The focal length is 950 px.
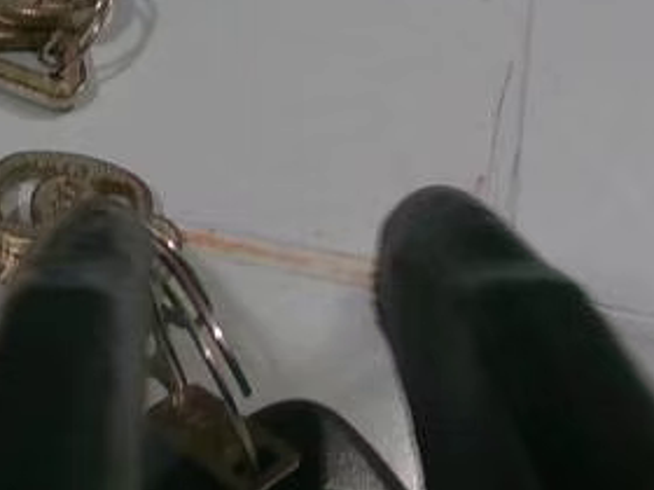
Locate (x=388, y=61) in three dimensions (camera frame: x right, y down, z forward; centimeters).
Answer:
(1.1, -3.3, 17.1)

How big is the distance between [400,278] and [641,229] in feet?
0.26

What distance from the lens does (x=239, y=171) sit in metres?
0.15

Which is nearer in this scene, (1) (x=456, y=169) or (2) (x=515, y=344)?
(2) (x=515, y=344)

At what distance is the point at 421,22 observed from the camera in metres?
0.18

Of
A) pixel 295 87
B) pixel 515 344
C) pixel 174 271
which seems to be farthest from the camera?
pixel 295 87

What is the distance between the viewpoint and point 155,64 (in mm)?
154

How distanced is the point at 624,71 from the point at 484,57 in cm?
3.0

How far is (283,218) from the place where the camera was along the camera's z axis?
0.481 feet

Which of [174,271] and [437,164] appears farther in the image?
[437,164]

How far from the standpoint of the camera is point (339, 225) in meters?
0.15

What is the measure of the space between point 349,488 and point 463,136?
7.6cm

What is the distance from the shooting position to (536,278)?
0.274 feet

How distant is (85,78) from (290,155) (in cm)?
3.5

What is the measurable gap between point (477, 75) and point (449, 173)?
2.4 centimetres

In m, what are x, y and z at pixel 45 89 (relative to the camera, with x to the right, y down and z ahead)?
(-0.044, -0.024, 0.142)

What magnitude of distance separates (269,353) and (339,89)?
2.09 inches

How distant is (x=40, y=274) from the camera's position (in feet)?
0.28

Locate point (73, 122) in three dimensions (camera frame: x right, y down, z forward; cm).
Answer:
(-4.0, -1.9, 14.3)

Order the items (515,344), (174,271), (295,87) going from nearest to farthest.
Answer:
(515,344) → (174,271) → (295,87)

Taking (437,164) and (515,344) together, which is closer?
(515,344)

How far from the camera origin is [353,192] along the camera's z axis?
0.15 meters

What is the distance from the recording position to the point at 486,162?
16.5 centimetres
